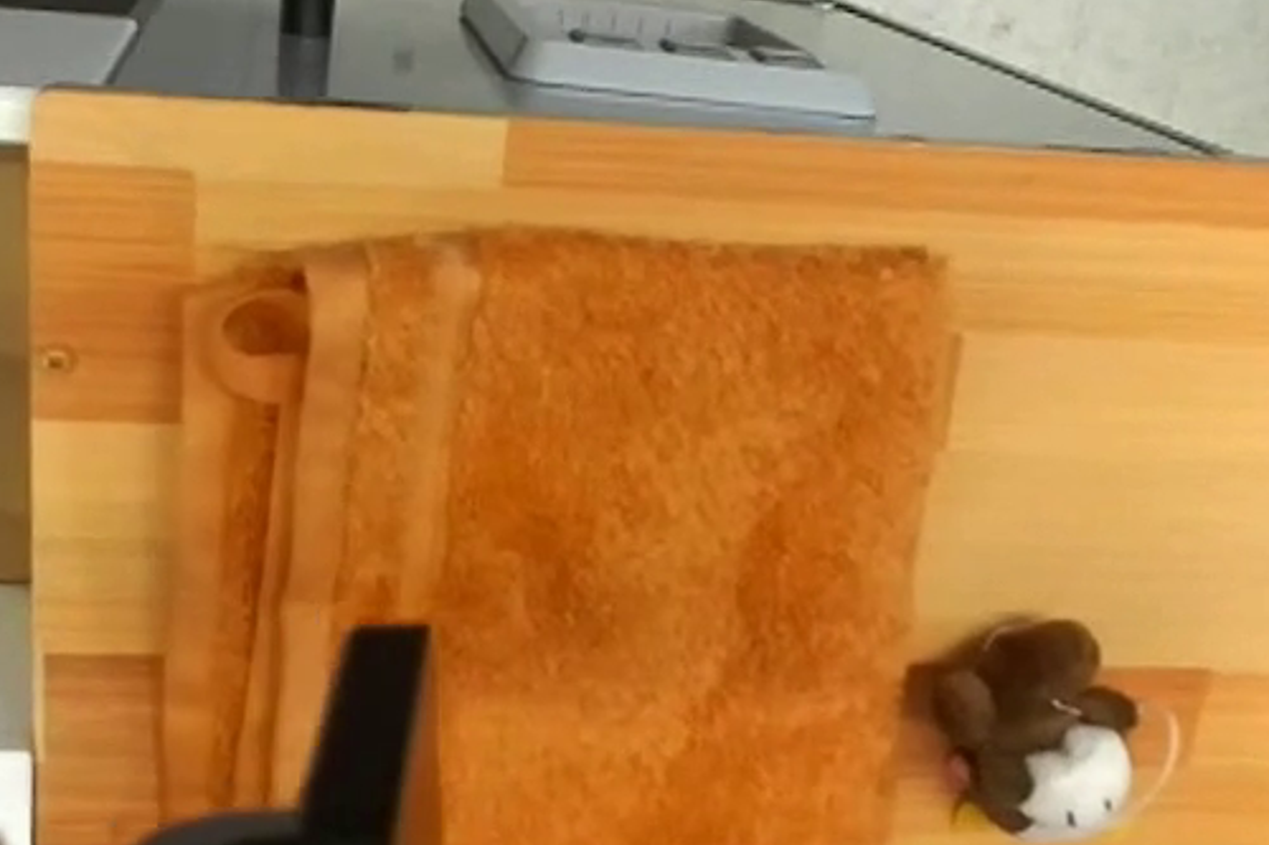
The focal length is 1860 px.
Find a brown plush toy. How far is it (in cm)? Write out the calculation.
Pixel: (1011, 688)
Opposite edges: (955, 762), (1097, 673)
Apparent size = sqrt((1097 - 955)**2 + (762 - 673)**2) = 168 px
Physical size ~ 4.3 cm
Distance from the camera = focal length * physical size / apparent size = 1860 * 4.3 / 168 = 47.6 cm
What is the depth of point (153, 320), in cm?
43.3
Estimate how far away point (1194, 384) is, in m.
0.475
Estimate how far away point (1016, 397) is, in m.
0.470
